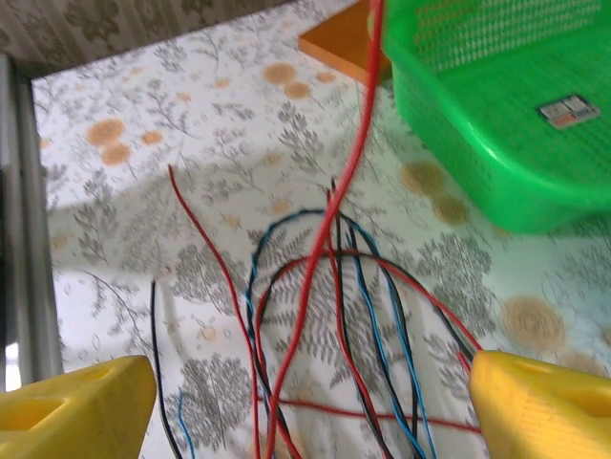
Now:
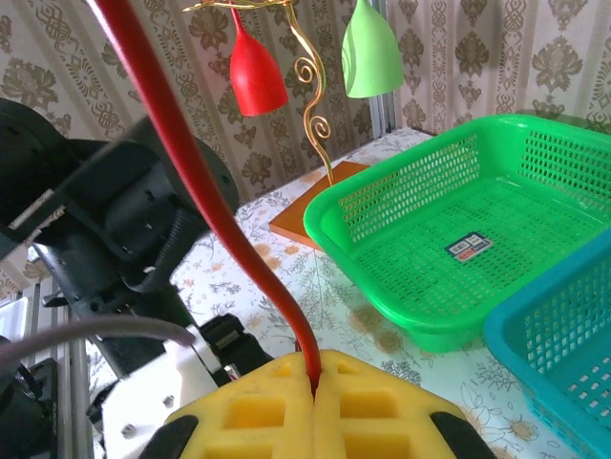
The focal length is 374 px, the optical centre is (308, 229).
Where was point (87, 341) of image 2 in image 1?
[42, 149]
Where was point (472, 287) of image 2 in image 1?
[566, 162]
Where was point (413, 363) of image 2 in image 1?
[483, 242]
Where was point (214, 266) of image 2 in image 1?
[219, 81]
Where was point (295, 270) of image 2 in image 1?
[330, 103]
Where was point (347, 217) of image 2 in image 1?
[418, 38]
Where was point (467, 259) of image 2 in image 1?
[564, 127]
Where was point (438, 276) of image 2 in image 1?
[523, 142]
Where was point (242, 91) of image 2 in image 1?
out of view
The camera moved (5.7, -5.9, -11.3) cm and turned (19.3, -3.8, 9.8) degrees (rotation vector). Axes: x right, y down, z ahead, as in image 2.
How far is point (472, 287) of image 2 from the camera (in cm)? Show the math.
Same point in image 1: (566, 162)
Lens distortion: small
Without the rotation = (566, 162) rotated by (-19.3, 3.8, -9.8) degrees = (593, 242)
Parallax in x = 593 - 472 = 121 px
Pixels from centre = 593 - 308 = 285 px
Depth = (focal length * move right - pixels from centre * move ahead) / parallax = (374 * 5.7 - 285 * (-11.3)) / 121 = (2131.8 - (-3220.5)) / 121 = 5352.3 / 121 = 44.2 cm
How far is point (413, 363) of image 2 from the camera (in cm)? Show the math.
Same point in image 1: (483, 242)
Lens distortion: small
Without the rotation = (483, 242) rotated by (-19.3, 3.8, -9.8) degrees = (537, 340)
Parallax in x = 537 - 413 = 124 px
Pixels from centre = 537 - 308 = 229 px
Depth = (focal length * move right - pixels from centre * move ahead) / parallax = (374 * 5.7 - 229 * (-11.3)) / 124 = (2131.8 - (-2587.7)) / 124 = 4719.5 / 124 = 38.1 cm
